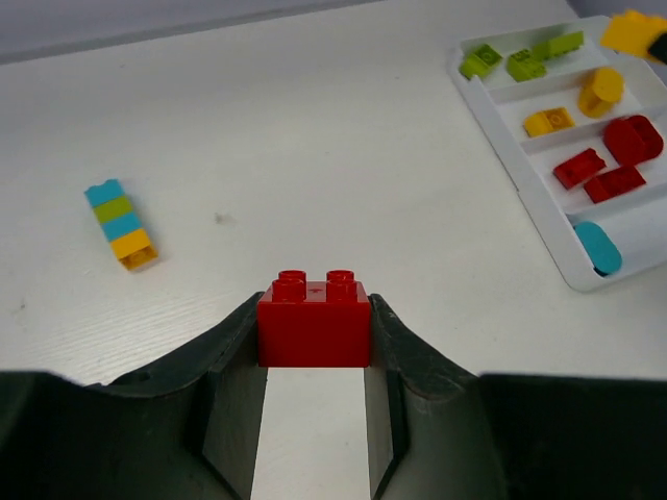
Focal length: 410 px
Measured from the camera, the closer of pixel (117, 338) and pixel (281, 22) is pixel (117, 338).
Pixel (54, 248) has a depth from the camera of 0.379 metres.
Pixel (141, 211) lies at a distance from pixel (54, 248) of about 0.084 metres.
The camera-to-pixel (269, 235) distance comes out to 0.416 metres.
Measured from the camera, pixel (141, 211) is 0.405 metres away.
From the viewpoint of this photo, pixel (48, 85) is 0.442 metres away.
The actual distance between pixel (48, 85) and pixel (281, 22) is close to 0.286 metres.
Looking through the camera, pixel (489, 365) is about 0.400 metres away.
